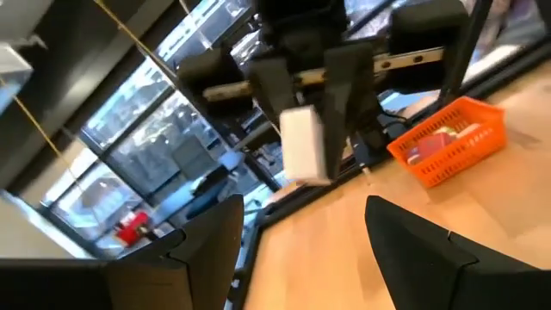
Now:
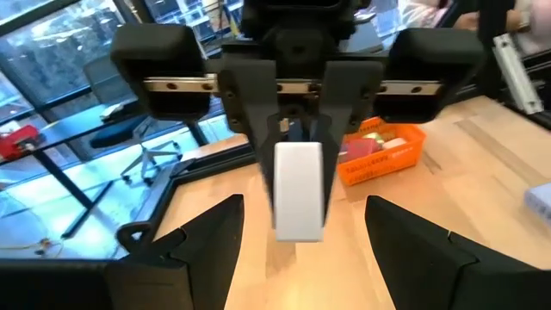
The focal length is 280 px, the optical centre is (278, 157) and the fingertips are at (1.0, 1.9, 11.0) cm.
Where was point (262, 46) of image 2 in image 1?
[280, 52]
